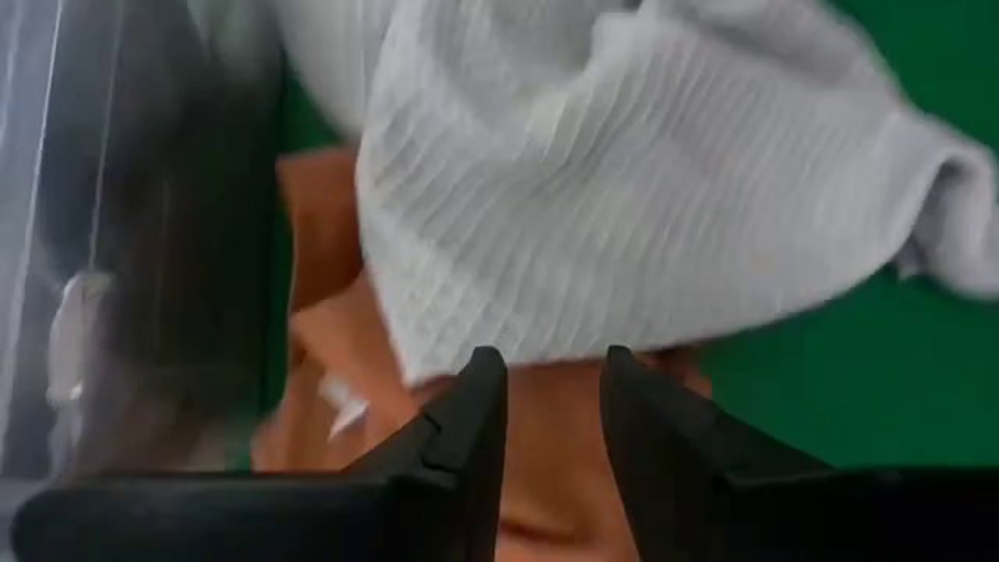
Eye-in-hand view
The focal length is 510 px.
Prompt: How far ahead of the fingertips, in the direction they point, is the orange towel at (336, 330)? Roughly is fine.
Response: ~2 in

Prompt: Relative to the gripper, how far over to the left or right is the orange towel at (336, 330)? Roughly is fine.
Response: 3 in to the left

